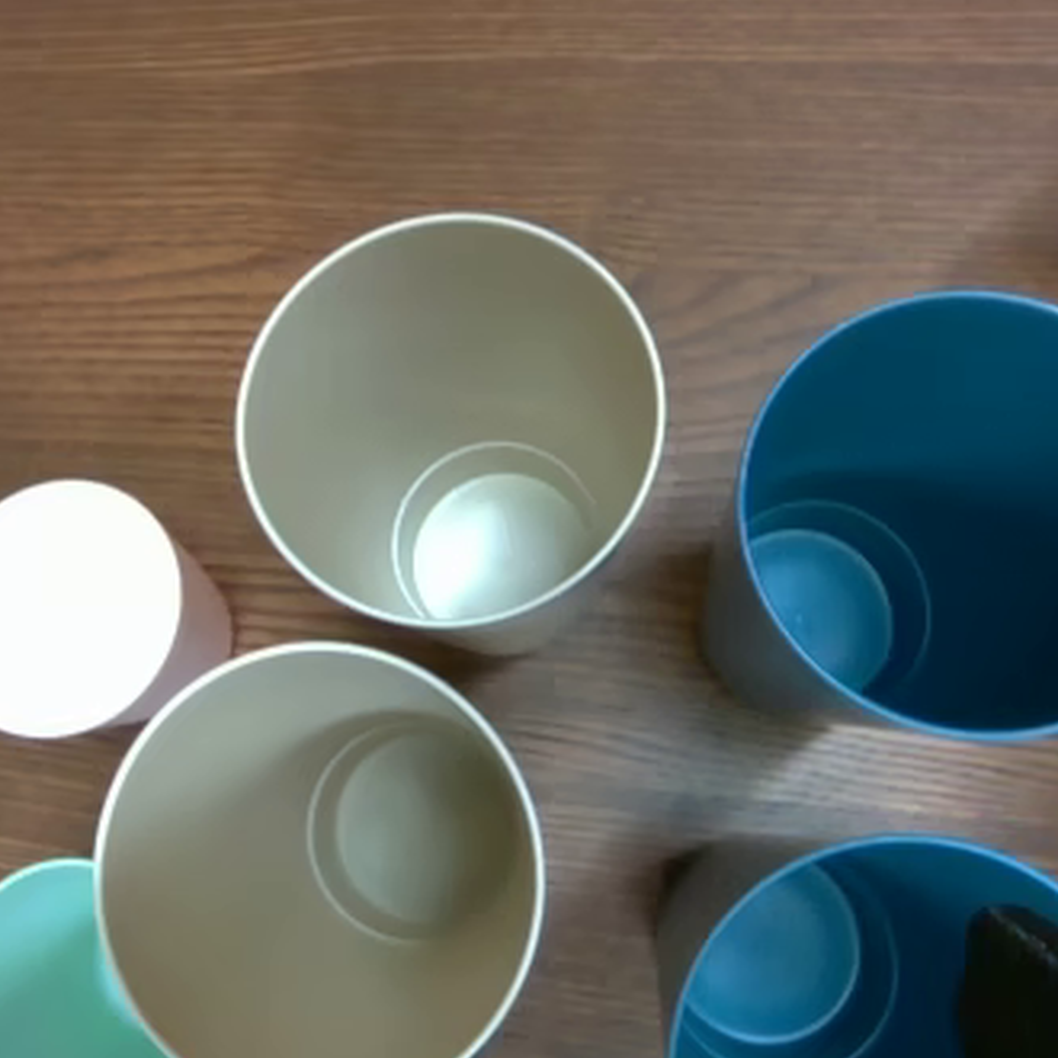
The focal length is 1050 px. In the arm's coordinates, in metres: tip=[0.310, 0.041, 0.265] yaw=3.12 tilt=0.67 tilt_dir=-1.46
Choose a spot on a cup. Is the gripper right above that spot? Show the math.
Cup: pixel (456, 386)
Going straight down, the gripper lands at: (534, 827)
Offset right in the picture: about -0.020 m
Offset up in the picture: about 0.131 m
Picture right, in the arm's axes = (cos(yaw), sin(yaw)) = (cos(3.12), sin(3.12)) = (-1.000, 0.022)
Picture up, in the arm's axes = (-sin(yaw), cos(yaw)) = (-0.022, -1.000)
Move = offset right * picture right + offset up * picture up = -0.020 * (-1.000, 0.022) + 0.131 * (-0.022, -1.000) = (0.017, -0.131) m
New position = tip + move = (0.310, 0.041) + (0.017, -0.131) = (0.327, -0.090) m
Length of the move = sqrt(0.017^2 + (-0.131)^2) = 0.132 m
Lined up (within 0.02 m)? 0.132 >= 0.02, so no
